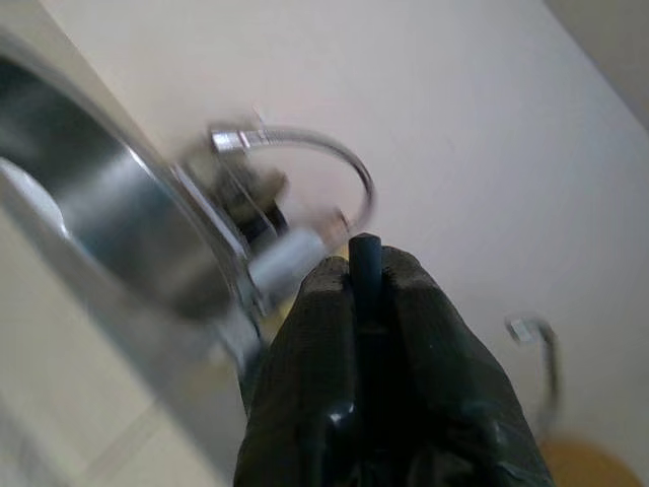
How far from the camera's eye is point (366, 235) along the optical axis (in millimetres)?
86

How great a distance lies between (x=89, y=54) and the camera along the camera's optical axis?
0.744 m

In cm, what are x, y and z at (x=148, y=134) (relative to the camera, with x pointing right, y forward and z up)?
(-31.9, 74.3, 18.8)

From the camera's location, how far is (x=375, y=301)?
7.9 centimetres

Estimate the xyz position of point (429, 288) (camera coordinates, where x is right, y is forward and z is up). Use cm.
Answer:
(1.9, 7.6, -0.9)

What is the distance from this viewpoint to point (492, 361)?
6.5cm

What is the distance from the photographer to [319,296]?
7.5 cm

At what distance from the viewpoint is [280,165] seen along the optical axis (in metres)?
0.734

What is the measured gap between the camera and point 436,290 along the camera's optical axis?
76 millimetres

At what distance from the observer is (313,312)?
70mm

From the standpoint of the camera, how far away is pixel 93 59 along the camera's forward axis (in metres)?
0.744
